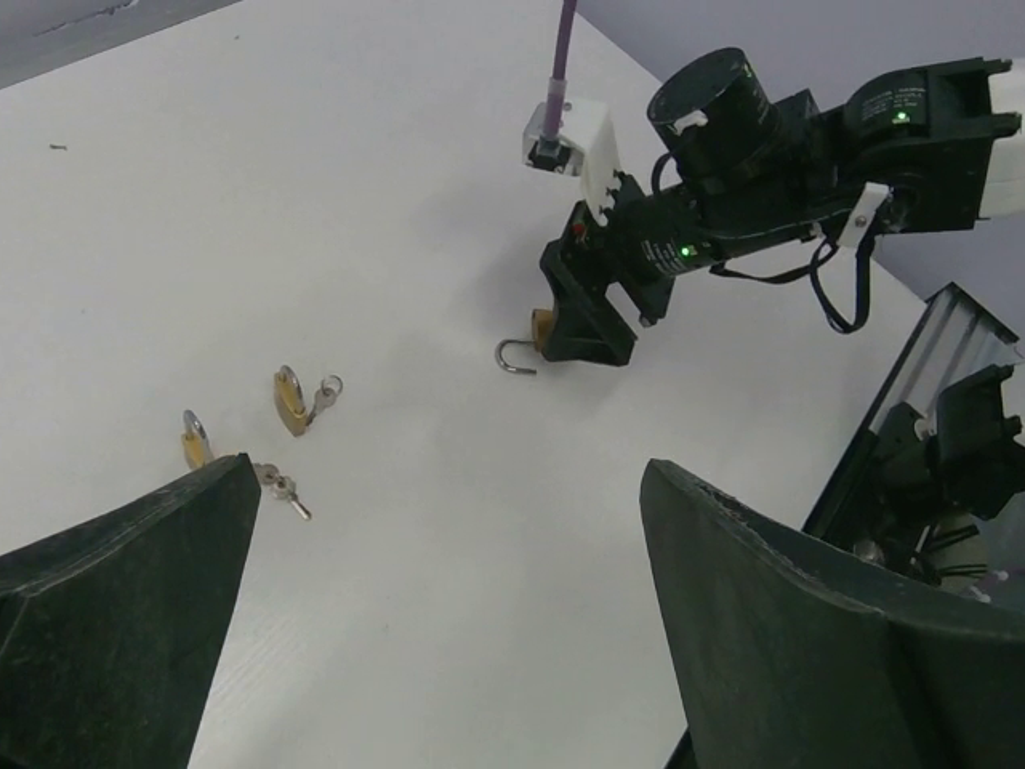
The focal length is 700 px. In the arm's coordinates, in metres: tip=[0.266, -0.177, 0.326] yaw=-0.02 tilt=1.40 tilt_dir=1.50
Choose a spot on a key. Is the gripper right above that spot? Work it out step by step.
Key: at (285, 489)
Going straight down, the gripper lands at: (321, 663)
Error right in the picture ≈ -0.036 m
Error up in the picture ≈ 0.106 m
Picture right, in the arm's axes = (cos(yaw), sin(yaw)) = (cos(-0.02), sin(-0.02)) = (1.000, -0.020)
Picture up, in the arm's axes = (-sin(yaw), cos(yaw)) = (0.020, 1.000)
Move = error right × picture right + error up × picture up = -0.036 × (1.000, -0.020) + 0.106 × (0.020, 1.000) = (-0.034, 0.107) m
Goal = tip + move = (0.266, -0.177) + (-0.034, 0.107) = (0.232, -0.070) m
Length of the move = √((-0.034)² + 0.107²) = 0.112 m
Lined up (within 0.02 m)? 0.112 ≥ 0.02, so no
